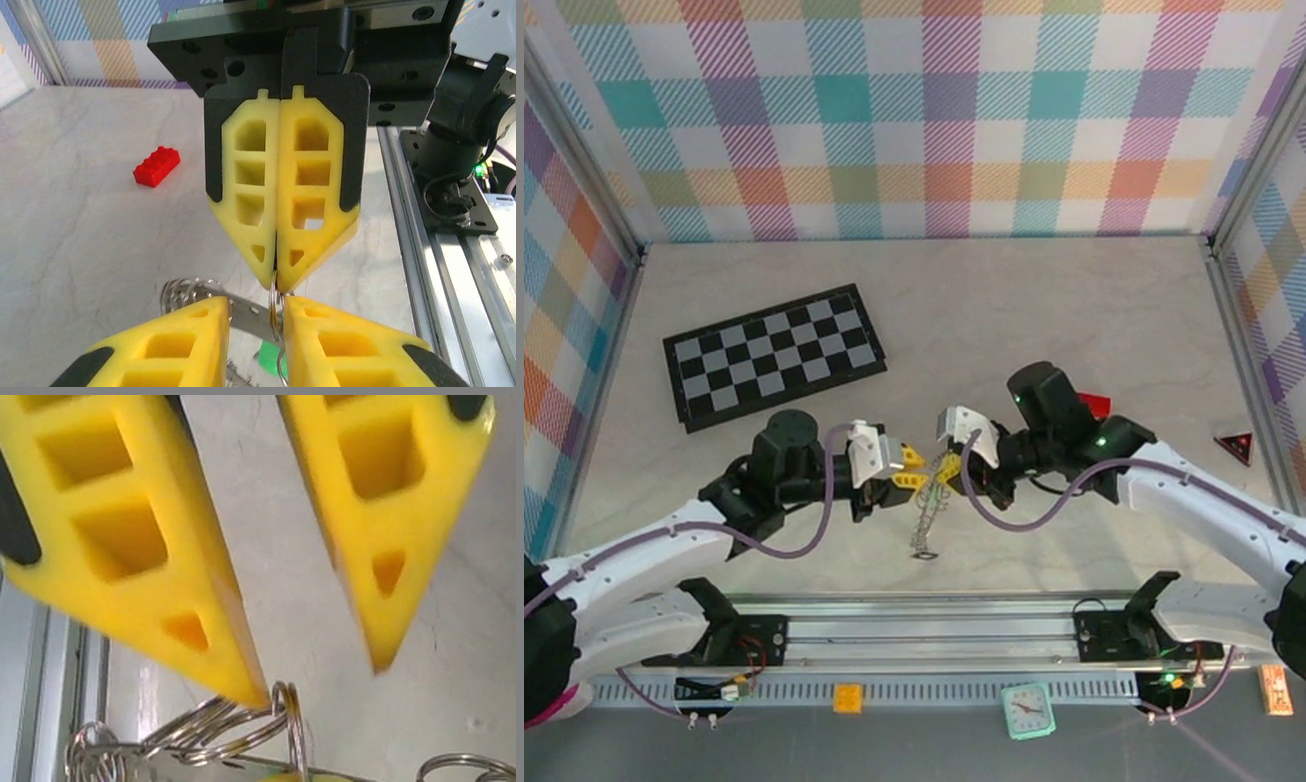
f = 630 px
Depth of the spot at pixel column 233, row 683 from the viewer? Use mm. Answer in JSON.
Answer:
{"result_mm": 87}
Next, the distance between the spot at pixel column 351, row 642 and the spot at pixel column 330, row 744. Use mm. Answer in JSON.
Answer:
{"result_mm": 48}
Length of the straight line joining the spot at pixel column 45, row 658 and the spot at pixel column 233, row 683? Use mm. Answer in JSON.
Answer:
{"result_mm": 250}
